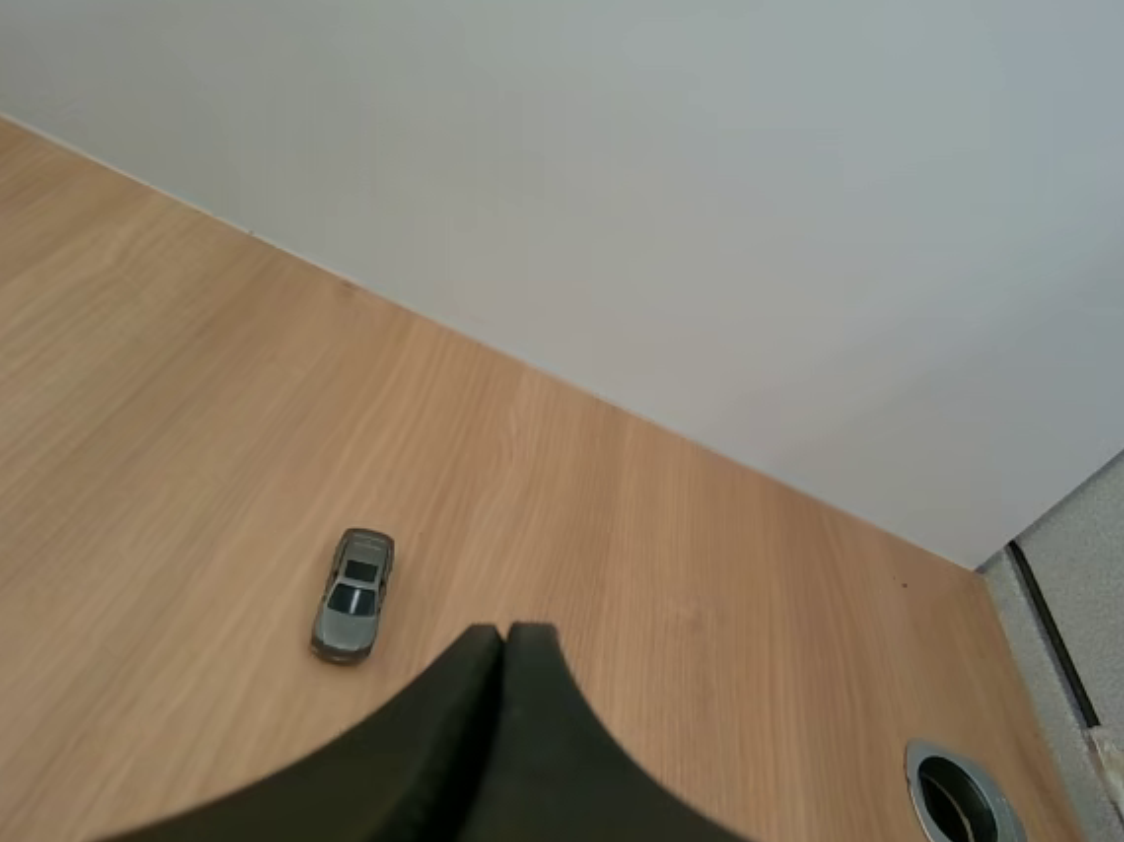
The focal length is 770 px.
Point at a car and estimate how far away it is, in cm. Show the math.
Pixel: (344, 633)
Endpoints: (338, 660), (367, 532)
Size in the image = sqrt((367 - 338)^2 + (660 - 532)^2) = 131 px
True size ≈ 6.1 cm
Depth = focal length * true size / size in the image = 770 * 6.1 / 131 = 35.9 cm
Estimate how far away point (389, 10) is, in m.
0.412
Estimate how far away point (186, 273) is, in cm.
45.4
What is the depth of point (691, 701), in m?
0.406
